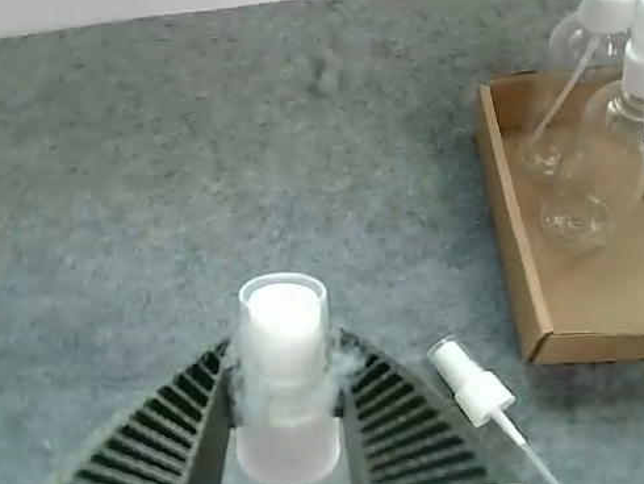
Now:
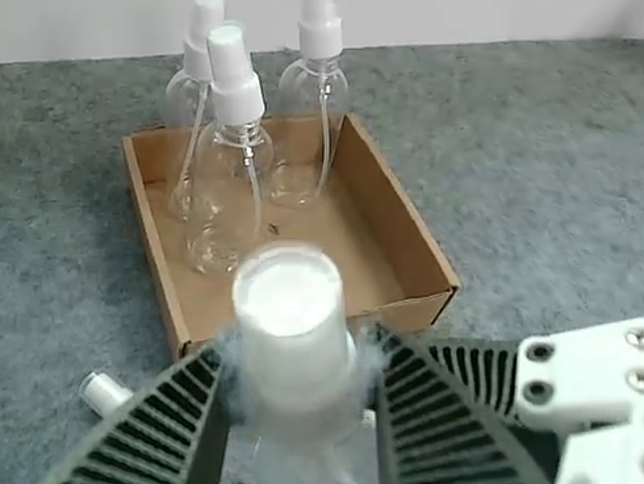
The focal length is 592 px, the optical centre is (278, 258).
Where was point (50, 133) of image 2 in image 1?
[394, 72]
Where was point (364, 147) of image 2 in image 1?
out of view
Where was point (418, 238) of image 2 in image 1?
out of view
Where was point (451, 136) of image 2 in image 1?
out of view
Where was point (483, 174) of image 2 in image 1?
out of view
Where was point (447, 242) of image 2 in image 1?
out of view
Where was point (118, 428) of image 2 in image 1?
on the gripper
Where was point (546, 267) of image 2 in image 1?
out of view
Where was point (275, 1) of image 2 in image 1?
out of view
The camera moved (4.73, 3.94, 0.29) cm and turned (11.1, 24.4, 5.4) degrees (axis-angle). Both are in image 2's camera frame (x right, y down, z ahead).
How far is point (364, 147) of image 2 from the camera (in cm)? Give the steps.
Match in image 1: out of view, so can't triangulate
Depth: about 38.6 cm
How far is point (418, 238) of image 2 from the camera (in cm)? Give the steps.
Match in image 1: out of view, so can't triangulate
Depth: about 34.5 cm
